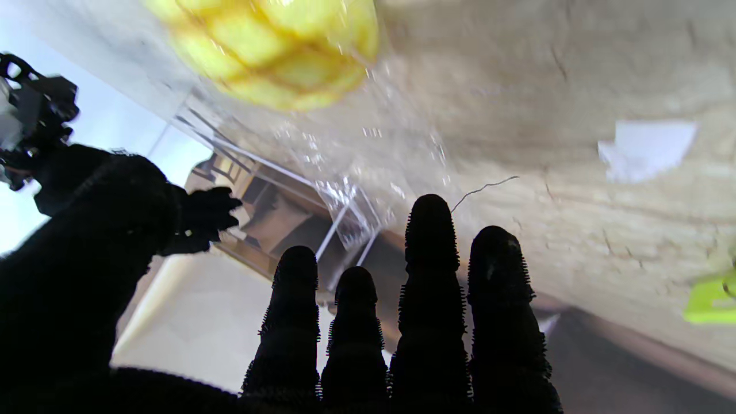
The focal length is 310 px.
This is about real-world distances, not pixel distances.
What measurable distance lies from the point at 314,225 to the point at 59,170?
572 mm

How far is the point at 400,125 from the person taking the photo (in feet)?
0.713

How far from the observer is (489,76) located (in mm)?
140

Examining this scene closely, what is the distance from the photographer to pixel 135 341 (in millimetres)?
952

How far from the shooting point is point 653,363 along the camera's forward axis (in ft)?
1.355

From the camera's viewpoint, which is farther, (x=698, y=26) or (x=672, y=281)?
(x=672, y=281)

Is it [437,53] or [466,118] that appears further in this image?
[466,118]

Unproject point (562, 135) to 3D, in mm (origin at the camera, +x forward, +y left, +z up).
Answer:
(152, -98, 40)

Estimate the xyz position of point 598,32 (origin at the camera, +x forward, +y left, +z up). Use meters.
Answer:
(0.100, -0.077, 0.060)

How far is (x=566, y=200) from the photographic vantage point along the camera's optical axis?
0.204 metres

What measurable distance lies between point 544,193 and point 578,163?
0.160ft

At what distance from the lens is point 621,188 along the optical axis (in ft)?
0.541

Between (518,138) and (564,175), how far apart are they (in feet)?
0.123

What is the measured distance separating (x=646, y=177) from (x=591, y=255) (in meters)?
0.141

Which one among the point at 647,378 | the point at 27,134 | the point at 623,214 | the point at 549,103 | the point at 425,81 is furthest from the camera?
the point at 647,378

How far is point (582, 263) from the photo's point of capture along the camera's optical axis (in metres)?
0.294

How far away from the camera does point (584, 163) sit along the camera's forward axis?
0.532 ft

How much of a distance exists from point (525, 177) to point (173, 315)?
1.016 metres

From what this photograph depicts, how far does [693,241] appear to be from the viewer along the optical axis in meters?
0.175

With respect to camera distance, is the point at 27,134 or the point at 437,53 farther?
the point at 27,134

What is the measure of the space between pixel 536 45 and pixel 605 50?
22 mm

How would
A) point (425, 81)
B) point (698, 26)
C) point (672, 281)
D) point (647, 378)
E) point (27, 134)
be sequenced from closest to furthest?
point (698, 26) → point (425, 81) → point (672, 281) → point (27, 134) → point (647, 378)

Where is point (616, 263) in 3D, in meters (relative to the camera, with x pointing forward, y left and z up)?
(0.257, -0.212, -0.038)
